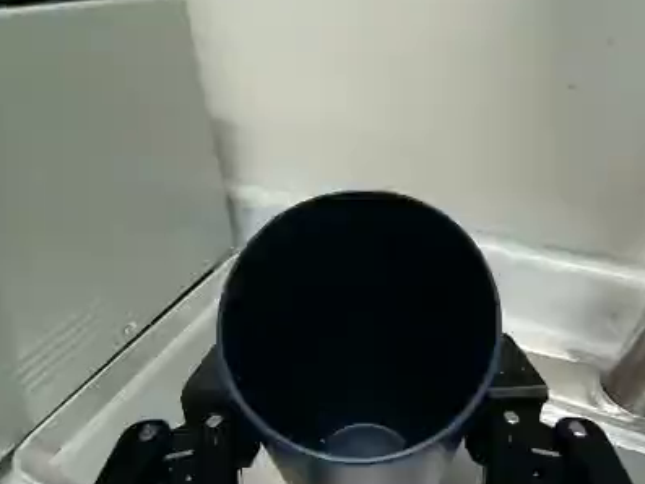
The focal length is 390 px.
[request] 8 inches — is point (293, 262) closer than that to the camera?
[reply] Yep.
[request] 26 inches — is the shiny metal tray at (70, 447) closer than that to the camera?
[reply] Yep.
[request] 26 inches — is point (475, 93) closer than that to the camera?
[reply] Yep.
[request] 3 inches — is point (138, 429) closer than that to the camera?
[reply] Nope.
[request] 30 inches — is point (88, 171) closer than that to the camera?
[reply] Yep.
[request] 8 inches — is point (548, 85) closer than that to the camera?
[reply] Nope.
